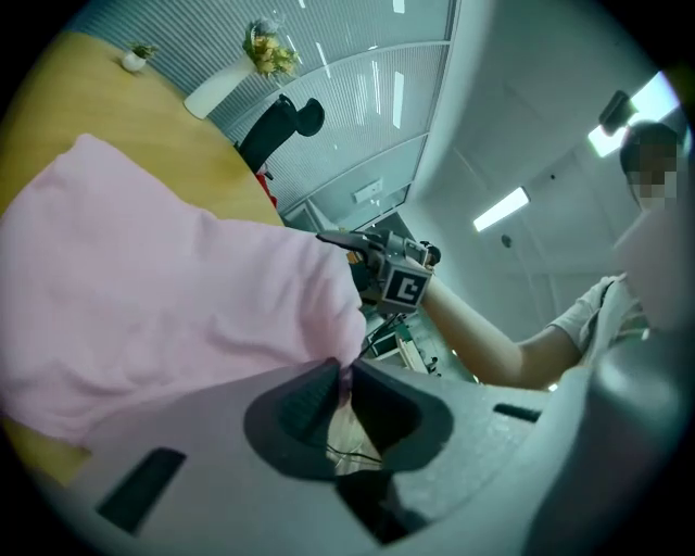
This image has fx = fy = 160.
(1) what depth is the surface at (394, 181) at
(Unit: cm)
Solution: 227.5 centimetres
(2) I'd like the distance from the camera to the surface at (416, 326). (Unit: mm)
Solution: 3510 millimetres
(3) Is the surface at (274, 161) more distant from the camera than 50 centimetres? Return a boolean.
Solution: true
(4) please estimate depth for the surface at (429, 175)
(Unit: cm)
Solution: 246.0 centimetres
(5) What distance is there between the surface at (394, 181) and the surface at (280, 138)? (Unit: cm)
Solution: 224.2 centimetres
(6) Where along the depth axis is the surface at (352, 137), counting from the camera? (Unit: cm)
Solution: 117.5 centimetres
